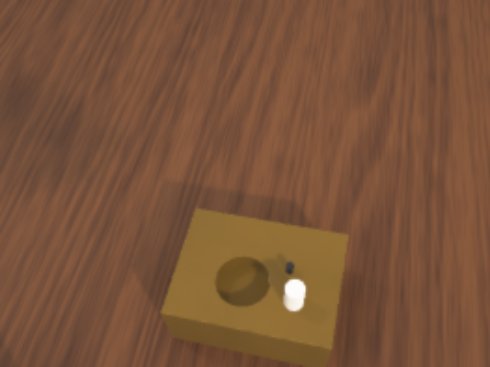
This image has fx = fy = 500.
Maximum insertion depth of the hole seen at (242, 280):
0.010m
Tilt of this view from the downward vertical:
36 deg
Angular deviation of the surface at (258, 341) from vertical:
1 deg
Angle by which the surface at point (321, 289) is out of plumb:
90 deg
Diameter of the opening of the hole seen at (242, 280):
0.028m
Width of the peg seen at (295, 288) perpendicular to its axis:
0.009m
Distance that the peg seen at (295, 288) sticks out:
0.016m
